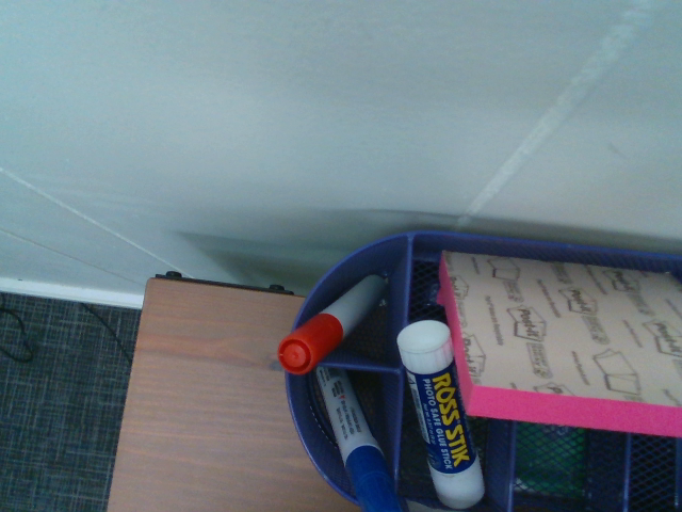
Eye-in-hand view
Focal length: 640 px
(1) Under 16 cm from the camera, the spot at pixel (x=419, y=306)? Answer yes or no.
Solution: No.
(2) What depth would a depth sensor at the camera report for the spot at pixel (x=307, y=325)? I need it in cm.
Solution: Around 23.6 cm.
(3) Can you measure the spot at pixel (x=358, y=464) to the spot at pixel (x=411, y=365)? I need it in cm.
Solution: Close to 4.3 cm.
